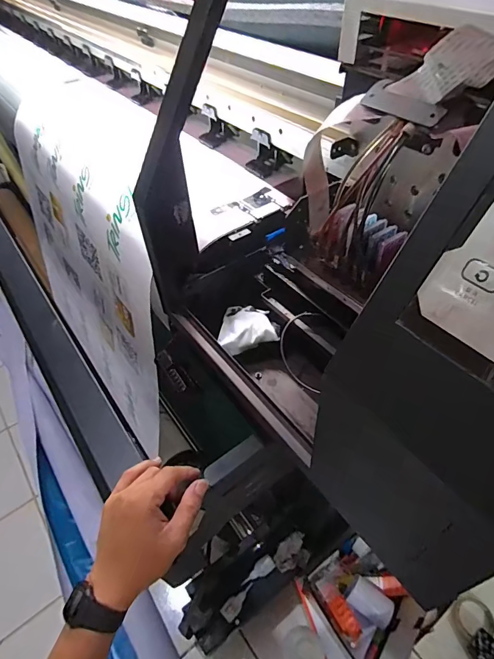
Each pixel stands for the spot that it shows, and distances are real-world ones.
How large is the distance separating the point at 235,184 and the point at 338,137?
22.1cm

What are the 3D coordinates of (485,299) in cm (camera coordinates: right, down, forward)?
(11.2, -1.4, 18.6)

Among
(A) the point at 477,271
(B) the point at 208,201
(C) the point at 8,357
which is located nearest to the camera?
(A) the point at 477,271

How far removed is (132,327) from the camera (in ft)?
2.343

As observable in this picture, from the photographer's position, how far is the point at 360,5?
1.146 feet

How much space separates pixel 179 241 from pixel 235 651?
1.006 m

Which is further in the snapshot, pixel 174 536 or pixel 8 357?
pixel 8 357

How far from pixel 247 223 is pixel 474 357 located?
1.261ft

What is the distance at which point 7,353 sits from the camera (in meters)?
1.683

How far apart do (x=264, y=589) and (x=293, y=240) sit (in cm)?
84.5

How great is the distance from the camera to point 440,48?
0.873ft

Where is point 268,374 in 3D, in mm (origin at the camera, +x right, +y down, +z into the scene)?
(27, 58, 515)

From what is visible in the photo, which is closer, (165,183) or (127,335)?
(165,183)

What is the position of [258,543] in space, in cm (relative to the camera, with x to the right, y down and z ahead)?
(2.6, 49.7, 92.3)

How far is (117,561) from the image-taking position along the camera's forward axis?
1.227 feet

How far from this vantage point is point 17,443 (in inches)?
54.09

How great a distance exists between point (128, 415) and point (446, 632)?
891mm

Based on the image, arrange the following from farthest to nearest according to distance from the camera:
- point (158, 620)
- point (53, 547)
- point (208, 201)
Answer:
point (53, 547) > point (158, 620) > point (208, 201)

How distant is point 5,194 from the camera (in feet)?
6.206

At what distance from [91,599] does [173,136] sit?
0.436 meters

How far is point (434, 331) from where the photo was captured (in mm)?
202

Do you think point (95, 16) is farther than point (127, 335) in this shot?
Yes

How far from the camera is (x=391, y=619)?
83.7cm
